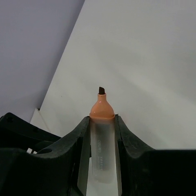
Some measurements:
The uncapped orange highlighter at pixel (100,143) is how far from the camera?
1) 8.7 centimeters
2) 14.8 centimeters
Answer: 2
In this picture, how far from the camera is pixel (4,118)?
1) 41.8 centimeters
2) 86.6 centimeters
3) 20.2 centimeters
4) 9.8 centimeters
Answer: 3
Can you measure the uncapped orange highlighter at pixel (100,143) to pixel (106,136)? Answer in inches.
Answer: 0.3 inches.
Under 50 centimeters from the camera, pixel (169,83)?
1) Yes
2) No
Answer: 1
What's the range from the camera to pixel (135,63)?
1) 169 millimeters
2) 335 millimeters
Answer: 2
